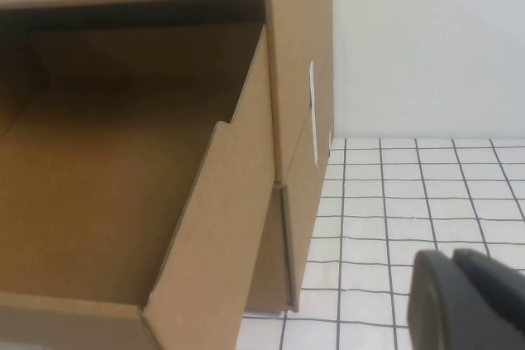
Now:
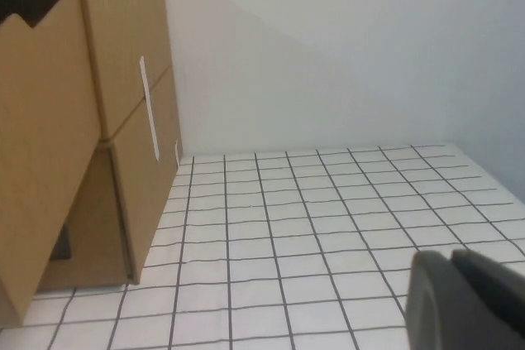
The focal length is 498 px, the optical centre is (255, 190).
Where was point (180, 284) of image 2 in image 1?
[341, 320]
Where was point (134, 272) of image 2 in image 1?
[294, 300]
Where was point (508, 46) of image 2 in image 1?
out of view
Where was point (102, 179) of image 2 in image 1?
[271, 217]
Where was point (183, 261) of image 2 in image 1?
[343, 288]
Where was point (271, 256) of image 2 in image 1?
hidden
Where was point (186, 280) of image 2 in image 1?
[347, 315]
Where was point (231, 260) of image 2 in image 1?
[395, 294]
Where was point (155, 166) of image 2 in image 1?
[314, 173]
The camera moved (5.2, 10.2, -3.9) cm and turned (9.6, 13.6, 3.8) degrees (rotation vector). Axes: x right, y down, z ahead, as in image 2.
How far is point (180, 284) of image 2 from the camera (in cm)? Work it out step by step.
Match in image 1: (341, 320)
Lens distortion: small
Without the rotation = (341, 320) rotated by (-9.6, -13.6, -3.8) degrees = (235, 409)
Shift in y = 409 − 284 = 125 px
Pixels from centre = 409 − 190 = 219 px
Depth = (focal length × move down − pixels from centre × move ahead) ÷ shift = (498 × 10.2 − 219 × (-3.9)) ÷ 125 = (5079.6 − (-854.1)) ÷ 125 = 5933.7 ÷ 125 = 47.5 cm
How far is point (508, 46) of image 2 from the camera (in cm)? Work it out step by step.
Match in image 1: out of view, so can't triangulate
Depth by eye ≈ 73.4 cm
